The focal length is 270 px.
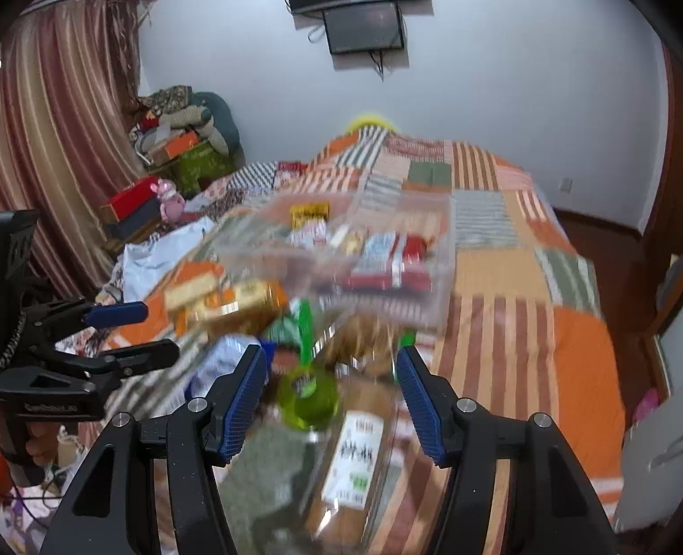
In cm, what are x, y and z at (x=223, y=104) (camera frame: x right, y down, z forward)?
(-75.5, -114.3, 141.2)

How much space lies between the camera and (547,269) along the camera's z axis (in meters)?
0.261

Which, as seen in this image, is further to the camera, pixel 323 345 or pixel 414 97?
pixel 414 97

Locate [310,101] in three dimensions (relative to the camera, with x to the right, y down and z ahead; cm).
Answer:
(-16.9, -103.5, 137.2)

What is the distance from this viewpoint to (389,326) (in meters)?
0.207

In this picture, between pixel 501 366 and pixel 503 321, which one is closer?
pixel 501 366

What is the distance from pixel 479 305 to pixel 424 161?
0.521 meters

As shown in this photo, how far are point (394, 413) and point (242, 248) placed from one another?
210 mm

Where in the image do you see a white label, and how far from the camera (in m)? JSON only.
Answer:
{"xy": [356, 457], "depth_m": 0.131}

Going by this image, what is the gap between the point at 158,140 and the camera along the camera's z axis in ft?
4.026

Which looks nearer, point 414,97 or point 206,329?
point 206,329

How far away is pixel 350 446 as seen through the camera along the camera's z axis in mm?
137

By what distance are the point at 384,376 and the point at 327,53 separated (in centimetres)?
162.5

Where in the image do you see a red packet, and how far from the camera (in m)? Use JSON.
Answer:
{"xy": [382, 275], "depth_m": 0.227}

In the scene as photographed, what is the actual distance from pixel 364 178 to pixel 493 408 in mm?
537

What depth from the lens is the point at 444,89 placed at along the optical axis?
44.76 inches

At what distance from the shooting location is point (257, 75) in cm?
129.3

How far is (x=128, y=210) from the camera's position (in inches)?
34.86

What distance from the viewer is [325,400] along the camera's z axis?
0.553 ft
